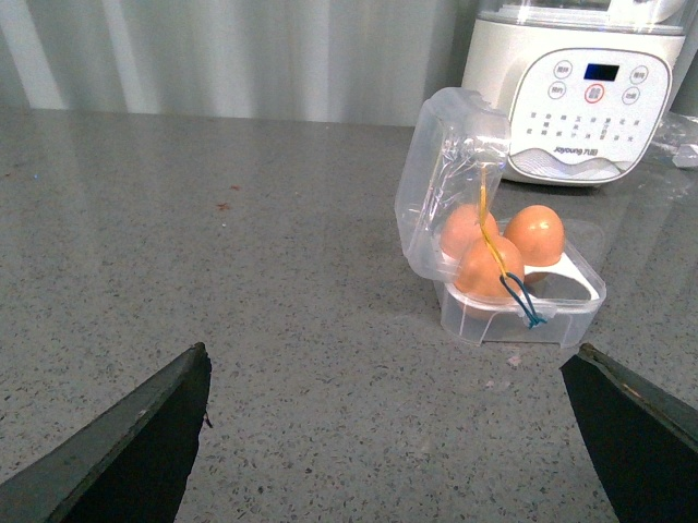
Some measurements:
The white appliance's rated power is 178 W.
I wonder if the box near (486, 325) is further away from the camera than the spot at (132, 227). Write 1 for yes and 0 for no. 0
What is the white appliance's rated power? The white appliance's rated power is 178 W.
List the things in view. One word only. Eggs
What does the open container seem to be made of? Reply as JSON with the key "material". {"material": "clear plastic"}
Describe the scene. A clear plastic container with its lid open sits on a speckled grey surface, holding several brown eggs, with a yellow and blue cord hanging over it. Behind it is a white appliance with a small display and buttons, and a pale curtain or panel is in the background. Two dark gripper fingers reach in from the bottom corners.
